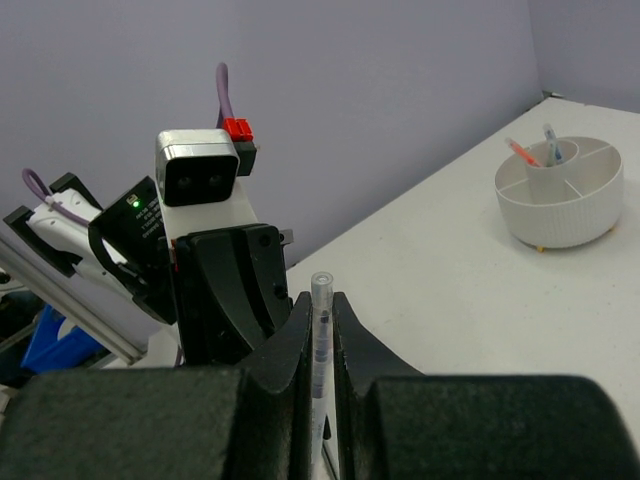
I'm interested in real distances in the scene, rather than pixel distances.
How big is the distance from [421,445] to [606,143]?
23.76 inches

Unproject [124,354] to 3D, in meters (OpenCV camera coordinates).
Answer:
(-0.408, 0.217, 0.782)

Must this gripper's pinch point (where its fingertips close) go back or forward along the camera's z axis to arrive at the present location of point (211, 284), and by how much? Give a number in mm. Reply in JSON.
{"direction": "forward", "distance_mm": 62}

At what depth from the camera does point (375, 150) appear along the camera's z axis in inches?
31.31

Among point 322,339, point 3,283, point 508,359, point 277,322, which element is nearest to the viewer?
point 322,339

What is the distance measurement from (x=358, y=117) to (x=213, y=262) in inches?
23.86

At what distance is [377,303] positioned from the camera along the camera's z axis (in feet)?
2.020

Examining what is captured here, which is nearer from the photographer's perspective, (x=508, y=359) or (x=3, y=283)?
(x=508, y=359)

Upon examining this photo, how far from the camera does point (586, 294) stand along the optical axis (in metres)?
0.469

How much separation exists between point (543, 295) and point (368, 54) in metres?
0.501

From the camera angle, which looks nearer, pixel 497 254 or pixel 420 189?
pixel 497 254

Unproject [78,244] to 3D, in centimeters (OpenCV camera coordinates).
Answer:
(-28.3, -0.2, 44.2)

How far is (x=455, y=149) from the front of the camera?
857 millimetres

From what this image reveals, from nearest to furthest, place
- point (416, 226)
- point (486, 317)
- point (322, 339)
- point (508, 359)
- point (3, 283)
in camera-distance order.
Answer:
point (322, 339) → point (508, 359) → point (486, 317) → point (416, 226) → point (3, 283)

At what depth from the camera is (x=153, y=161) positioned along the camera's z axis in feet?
2.181

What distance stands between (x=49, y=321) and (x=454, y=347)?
1072 mm

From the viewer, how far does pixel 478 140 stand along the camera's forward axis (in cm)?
86.6

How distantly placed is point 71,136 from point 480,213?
668mm

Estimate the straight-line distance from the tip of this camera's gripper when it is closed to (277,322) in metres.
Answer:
0.077

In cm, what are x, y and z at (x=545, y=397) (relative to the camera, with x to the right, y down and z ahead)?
(1.8, 1.2, 3.2)

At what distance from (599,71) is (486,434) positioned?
0.898 metres

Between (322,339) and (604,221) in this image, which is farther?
(604,221)

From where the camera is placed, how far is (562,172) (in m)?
0.480

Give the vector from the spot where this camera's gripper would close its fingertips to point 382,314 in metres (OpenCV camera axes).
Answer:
(0.084, 0.085, 0.446)

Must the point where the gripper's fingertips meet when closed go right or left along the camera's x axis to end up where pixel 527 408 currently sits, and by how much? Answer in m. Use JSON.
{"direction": "right", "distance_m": 0.017}

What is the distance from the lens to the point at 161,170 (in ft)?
0.702

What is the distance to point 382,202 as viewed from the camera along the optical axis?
0.855 meters
